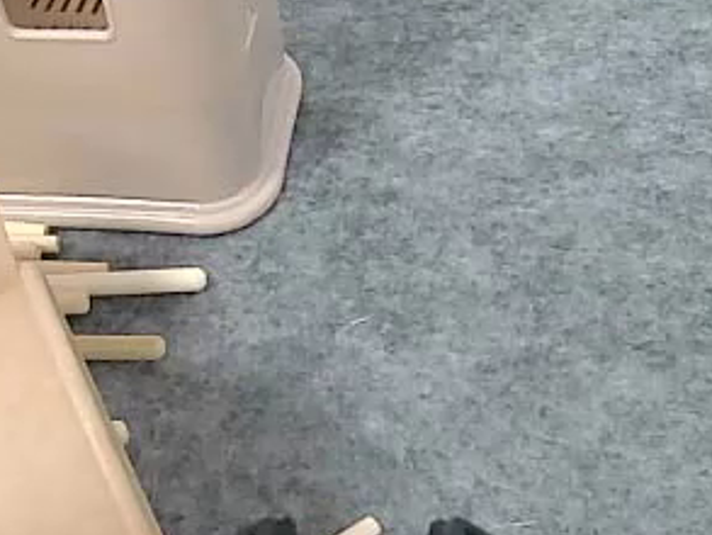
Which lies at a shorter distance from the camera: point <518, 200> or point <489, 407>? point <489, 407>
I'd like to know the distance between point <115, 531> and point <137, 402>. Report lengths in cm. 9.8
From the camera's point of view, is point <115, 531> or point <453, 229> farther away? point <453, 229>
